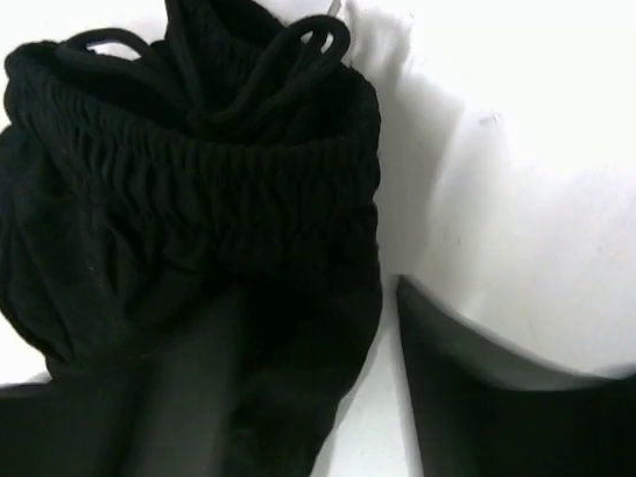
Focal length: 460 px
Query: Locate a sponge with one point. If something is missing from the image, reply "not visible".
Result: not visible
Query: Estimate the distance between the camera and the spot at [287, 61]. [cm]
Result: About 14.8 cm.
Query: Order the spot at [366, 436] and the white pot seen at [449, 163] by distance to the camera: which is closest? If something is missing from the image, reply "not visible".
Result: not visible
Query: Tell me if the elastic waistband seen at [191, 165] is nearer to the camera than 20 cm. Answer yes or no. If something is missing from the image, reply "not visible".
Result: Yes.
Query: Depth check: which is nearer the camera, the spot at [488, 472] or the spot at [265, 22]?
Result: The spot at [488, 472].
